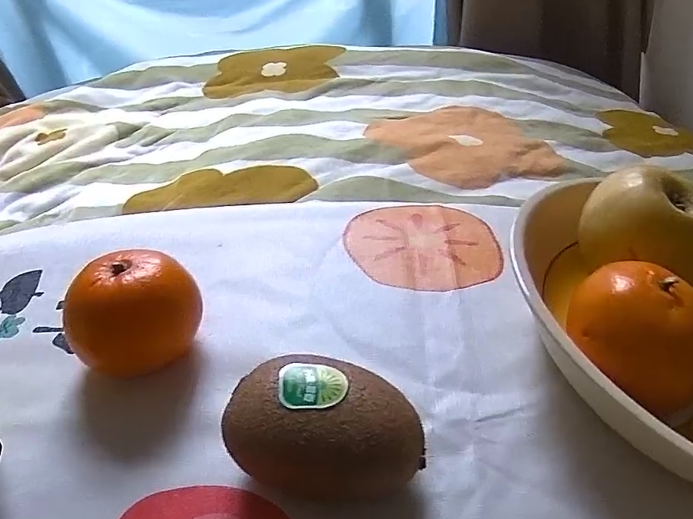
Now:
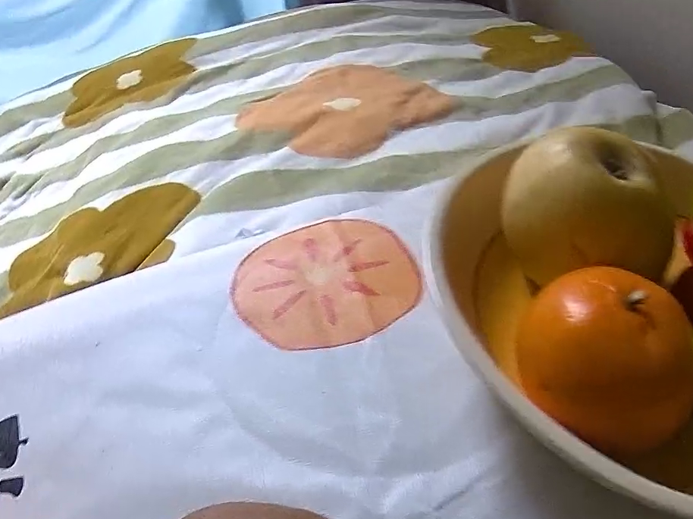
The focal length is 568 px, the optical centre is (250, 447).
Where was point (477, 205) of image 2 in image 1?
[561, 215]
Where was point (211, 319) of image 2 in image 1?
[321, 249]
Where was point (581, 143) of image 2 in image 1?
[652, 175]
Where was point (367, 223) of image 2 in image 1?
[467, 215]
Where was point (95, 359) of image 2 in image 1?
[215, 256]
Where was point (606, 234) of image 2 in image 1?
[658, 247]
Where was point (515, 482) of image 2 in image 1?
[548, 420]
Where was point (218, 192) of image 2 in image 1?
[335, 185]
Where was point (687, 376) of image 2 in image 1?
out of view
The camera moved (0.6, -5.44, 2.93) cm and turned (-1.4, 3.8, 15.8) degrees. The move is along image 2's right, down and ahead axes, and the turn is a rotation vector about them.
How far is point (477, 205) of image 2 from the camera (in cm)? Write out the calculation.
In image 1: (561, 215)
Lens distortion: too large to triangulate
Estimated depth ~ 20.2 cm
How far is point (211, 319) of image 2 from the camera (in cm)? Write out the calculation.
In image 1: (321, 249)
Lens distortion: too large to triangulate
Estimated depth ~ 23.8 cm
